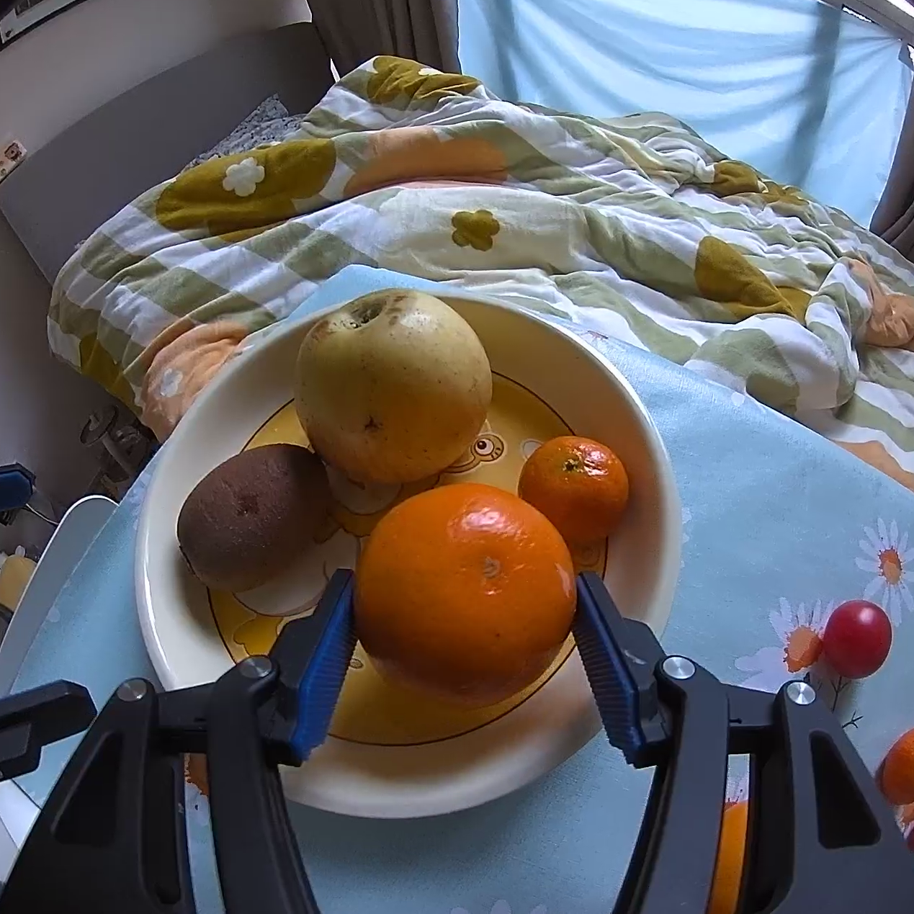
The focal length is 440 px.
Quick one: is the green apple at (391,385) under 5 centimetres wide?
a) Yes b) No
b
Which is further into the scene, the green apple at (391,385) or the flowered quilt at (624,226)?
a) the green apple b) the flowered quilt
b
